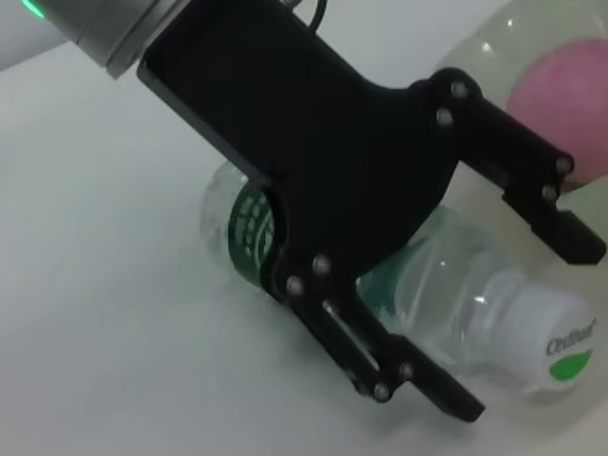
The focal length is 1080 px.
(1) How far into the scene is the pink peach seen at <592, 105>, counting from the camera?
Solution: Approx. 43.3 cm
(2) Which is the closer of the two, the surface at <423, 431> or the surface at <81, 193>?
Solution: The surface at <423, 431>
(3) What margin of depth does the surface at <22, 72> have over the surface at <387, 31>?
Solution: Approx. 12.6 cm
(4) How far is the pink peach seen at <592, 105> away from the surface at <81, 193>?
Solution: Approx. 29.7 cm
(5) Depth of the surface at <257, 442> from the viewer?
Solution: Approx. 39.8 cm
